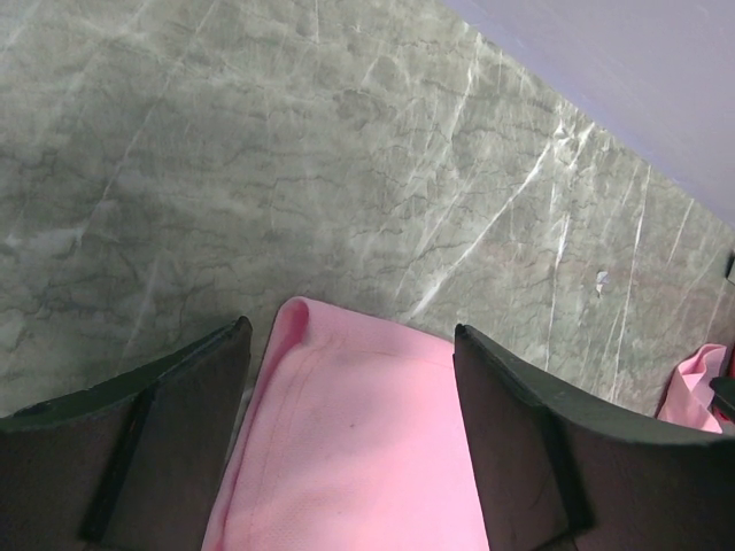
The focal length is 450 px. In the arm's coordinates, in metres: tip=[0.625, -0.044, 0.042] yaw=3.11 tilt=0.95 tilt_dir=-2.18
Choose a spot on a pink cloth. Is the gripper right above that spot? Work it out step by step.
Pink cloth: at (350, 459)
Spot straight below the gripper: (317, 320)
Error right in the picture ≈ 0.020 m
Error up in the picture ≈ -0.064 m
Picture right, in the arm's axes = (cos(yaw), sin(yaw)) = (cos(3.11), sin(3.11)) = (-1.000, 0.032)
Picture up, in the arm's axes = (-sin(yaw), cos(yaw)) = (-0.032, -1.000)
Move = error right * picture right + error up * picture up = 0.020 * (-1.000, 0.032) + (-0.064) * (-0.032, -1.000) = (-0.018, 0.065) m
New position = tip + move = (0.625, -0.044) + (-0.018, 0.065) = (0.607, 0.021) m
Length of the move = sqrt((-0.018)^2 + 0.065^2) = 0.067 m
Lined up (within 0.02 m)? 0.067 >= 0.02, so no
